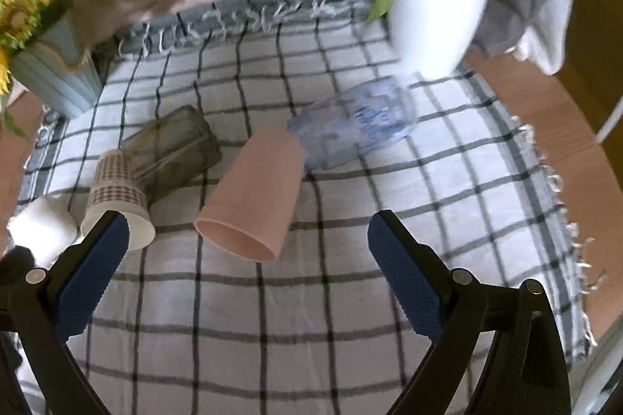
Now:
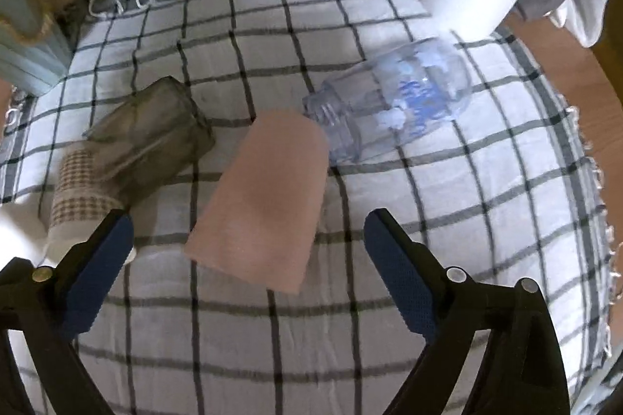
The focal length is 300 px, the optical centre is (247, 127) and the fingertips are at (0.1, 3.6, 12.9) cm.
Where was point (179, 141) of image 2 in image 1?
[193, 152]
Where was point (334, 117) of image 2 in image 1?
[309, 137]
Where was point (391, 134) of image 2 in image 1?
[353, 149]
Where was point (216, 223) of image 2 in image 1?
[215, 216]
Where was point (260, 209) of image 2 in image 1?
[249, 204]
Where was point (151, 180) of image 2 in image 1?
[169, 183]
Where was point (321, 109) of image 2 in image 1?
[299, 131]
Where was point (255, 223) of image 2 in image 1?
[245, 215]
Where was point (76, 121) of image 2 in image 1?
[106, 139]
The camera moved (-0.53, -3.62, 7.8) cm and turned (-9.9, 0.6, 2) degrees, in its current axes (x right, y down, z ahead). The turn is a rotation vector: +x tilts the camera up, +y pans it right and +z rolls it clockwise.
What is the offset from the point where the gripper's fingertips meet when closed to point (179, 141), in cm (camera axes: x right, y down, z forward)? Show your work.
In image 1: (193, 152)
Lens distortion: small
Without the rotation = (193, 152) rotated by (9.9, -0.6, -2) degrees = (190, 102)
Shift in y = 102 − 141 = -39 px
Pixels from centre = 102 − 127 = -25 px
Depth = (focal length × move down − pixels from centre × move ahead) ÷ shift = (300 × (-3.62) − (-25) × 7.8) ÷ (-39) = (-1086 − (-195)) ÷ (-39) = -891 ÷ (-39) = 22.8 cm
Right of the camera = (x − centre x) × depth ÷ focal length = (179 − 247) × 22.8 ÷ 300 = -5.2 cm
Down from the camera = (y − centre y) × depth ÷ focal length = (141 − 127) × 22.8 ÷ 300 = 1.1 cm
From the fingertips = (right, down, depth) − fingertips = (-5.2, 1.1, 22.8) − (0.1, 3.6, 12.9) = (-5.3, -2.5, 9.9) cm
Is that point where the fingertips would close? no
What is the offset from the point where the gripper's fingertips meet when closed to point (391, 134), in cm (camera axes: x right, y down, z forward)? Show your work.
In image 1: (353, 149)
Lens distortion: too large to triangulate
Estimated depth ≈ 17.7 cm
Right of the camera ≈ 9.2 cm
Down from the camera ≈ 0.4 cm
From the fingertips = (right, down, depth) − fingertips = (9.2, 0.4, 17.7) − (0.1, 3.6, 12.9) = (9.1, -3.2, 4.8) cm
Is that point where the fingertips would close? no
